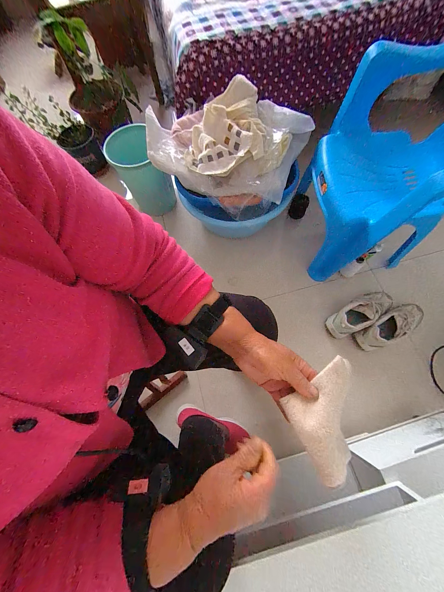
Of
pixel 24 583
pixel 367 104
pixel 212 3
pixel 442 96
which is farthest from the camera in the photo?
pixel 442 96

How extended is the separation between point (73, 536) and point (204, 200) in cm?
78.3

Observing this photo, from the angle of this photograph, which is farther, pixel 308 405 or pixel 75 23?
pixel 75 23

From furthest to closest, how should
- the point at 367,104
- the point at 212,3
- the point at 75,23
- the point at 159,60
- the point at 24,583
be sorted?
the point at 159,60 > the point at 75,23 > the point at 212,3 > the point at 367,104 > the point at 24,583

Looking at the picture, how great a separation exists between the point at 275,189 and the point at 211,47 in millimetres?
471

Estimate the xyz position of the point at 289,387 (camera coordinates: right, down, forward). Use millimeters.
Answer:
(99, 134, 312)

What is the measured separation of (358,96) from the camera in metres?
0.632

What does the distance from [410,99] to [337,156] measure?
0.667 m

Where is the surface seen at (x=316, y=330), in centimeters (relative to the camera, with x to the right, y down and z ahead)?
(37.1, 13.5, 83.8)

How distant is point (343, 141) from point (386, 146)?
0.149 meters

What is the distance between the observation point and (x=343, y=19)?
0.647 m

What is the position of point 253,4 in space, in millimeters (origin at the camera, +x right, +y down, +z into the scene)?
(96, -881, 645)

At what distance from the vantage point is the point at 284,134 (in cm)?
63.3

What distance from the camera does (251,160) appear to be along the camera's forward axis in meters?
0.659

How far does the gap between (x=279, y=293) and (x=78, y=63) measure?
4.402 feet

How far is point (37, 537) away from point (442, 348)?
1.059 m

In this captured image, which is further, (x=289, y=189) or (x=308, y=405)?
(x=289, y=189)

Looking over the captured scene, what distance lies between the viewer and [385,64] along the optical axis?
570 mm

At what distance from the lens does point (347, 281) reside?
85.4 centimetres

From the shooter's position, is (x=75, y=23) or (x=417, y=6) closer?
(x=417, y=6)

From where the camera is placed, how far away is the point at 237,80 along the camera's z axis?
61.2 centimetres

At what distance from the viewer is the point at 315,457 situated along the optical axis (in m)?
0.260

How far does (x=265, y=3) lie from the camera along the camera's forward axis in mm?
628
